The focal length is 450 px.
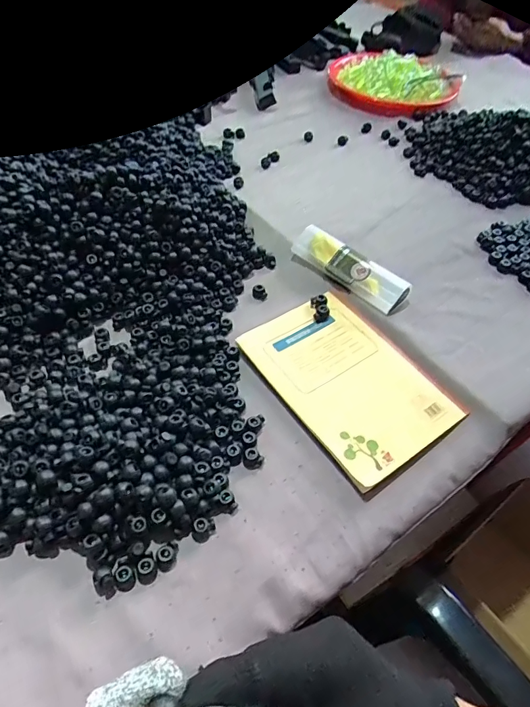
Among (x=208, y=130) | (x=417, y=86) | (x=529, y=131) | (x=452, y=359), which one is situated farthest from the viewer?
(x=417, y=86)

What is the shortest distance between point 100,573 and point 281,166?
0.63m

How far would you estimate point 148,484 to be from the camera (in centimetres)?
36.9

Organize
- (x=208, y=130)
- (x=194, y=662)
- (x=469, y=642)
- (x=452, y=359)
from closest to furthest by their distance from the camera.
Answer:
(x=194, y=662) < (x=469, y=642) < (x=452, y=359) < (x=208, y=130)

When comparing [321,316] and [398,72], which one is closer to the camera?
[321,316]

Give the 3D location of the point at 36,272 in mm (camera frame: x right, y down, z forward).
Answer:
(-250, -89, 494)

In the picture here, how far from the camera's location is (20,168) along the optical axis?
579 millimetres

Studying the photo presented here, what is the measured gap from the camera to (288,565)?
357 mm

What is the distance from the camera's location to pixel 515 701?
1.096 feet

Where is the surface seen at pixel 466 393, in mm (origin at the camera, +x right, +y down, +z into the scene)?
(202, 41, 454)

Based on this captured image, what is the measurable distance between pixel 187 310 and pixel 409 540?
22.07 inches

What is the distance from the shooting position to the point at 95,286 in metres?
0.51

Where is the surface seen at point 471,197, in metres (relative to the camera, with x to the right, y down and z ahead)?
(0.312, -0.235, 0.684)

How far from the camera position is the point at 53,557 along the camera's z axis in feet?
1.17

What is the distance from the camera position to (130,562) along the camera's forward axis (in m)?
0.35

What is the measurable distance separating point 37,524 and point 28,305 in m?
0.24

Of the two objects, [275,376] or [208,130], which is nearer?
[275,376]

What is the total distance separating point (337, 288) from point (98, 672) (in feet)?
1.40

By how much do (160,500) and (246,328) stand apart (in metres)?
0.23

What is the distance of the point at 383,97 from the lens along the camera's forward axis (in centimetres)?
87.8

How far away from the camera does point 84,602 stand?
13.26 inches

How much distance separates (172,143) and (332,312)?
37.8 centimetres

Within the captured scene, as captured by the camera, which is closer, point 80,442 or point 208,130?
point 80,442
